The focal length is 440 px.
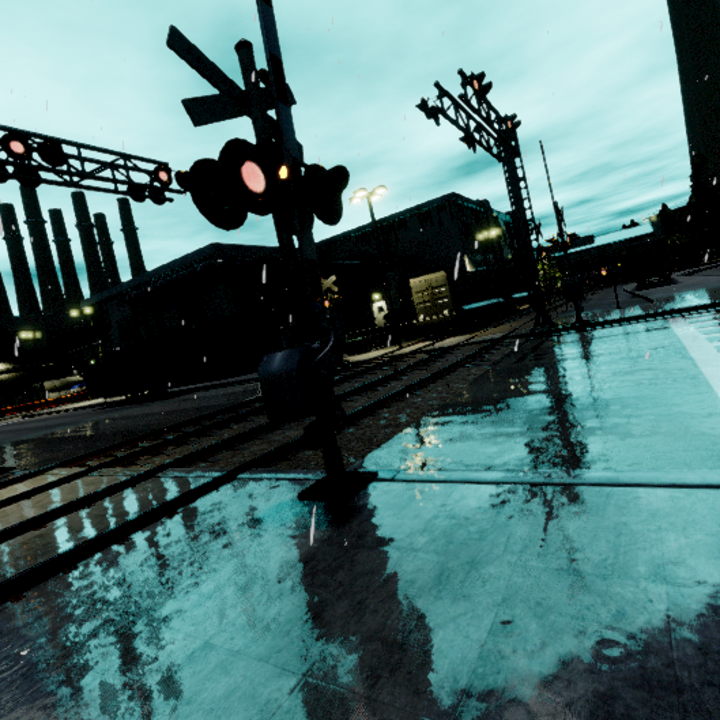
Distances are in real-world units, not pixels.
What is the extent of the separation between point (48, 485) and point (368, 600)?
311 inches

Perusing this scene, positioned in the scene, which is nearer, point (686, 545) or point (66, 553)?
point (686, 545)

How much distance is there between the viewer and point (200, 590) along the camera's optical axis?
350 cm

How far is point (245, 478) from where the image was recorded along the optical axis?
245 inches

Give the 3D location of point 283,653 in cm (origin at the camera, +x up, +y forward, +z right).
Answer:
(-169, 261, -44)

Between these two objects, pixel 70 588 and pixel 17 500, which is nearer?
pixel 70 588

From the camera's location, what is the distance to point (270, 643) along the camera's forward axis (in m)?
2.73

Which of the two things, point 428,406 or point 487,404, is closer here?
point 487,404

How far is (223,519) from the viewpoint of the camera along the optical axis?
4887 millimetres

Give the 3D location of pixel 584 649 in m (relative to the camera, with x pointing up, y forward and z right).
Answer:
(-1.40, 2.21, 1.09)

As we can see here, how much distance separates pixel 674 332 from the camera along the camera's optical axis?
1259 cm

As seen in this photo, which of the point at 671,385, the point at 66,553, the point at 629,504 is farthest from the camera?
the point at 671,385

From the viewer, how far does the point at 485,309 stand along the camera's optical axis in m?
32.1

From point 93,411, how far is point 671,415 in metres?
37.2

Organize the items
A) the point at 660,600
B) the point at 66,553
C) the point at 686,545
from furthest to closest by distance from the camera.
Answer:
the point at 66,553, the point at 686,545, the point at 660,600

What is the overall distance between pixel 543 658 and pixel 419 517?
1769mm

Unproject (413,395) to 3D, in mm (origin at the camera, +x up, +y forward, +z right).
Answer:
(-840, 10746, 1291)

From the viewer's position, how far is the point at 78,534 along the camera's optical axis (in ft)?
17.7

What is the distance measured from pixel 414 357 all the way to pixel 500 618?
18.3 metres

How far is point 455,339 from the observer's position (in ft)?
79.7

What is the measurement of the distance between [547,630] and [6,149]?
46.9ft

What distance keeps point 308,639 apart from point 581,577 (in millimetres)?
1685

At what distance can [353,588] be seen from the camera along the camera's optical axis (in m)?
3.10
